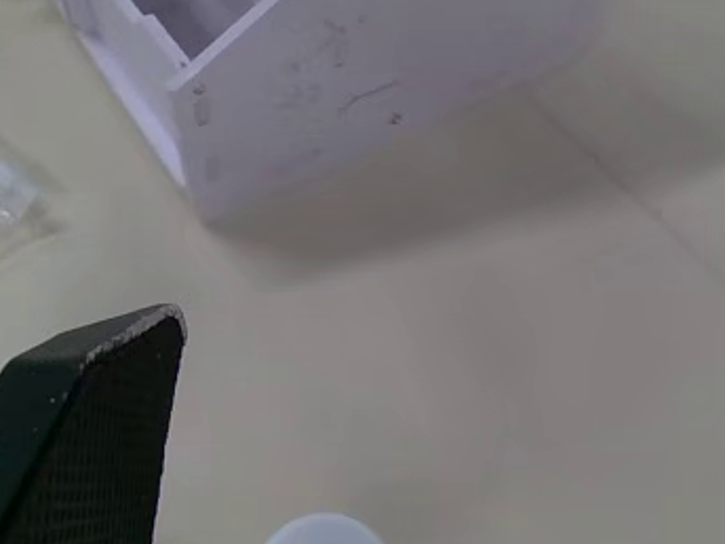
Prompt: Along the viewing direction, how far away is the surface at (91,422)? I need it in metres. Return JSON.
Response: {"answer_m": 0.072}

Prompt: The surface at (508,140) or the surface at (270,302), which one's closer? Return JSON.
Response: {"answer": "surface at (270,302)"}

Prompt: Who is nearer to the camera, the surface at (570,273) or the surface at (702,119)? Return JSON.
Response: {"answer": "surface at (570,273)"}

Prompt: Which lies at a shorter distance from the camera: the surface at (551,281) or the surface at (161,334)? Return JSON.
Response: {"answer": "surface at (161,334)"}

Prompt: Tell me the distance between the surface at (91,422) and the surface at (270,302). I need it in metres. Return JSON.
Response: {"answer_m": 0.219}

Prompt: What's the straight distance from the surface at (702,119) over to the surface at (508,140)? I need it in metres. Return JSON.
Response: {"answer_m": 0.086}

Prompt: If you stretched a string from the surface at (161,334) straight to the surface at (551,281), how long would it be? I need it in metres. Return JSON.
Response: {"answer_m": 0.220}

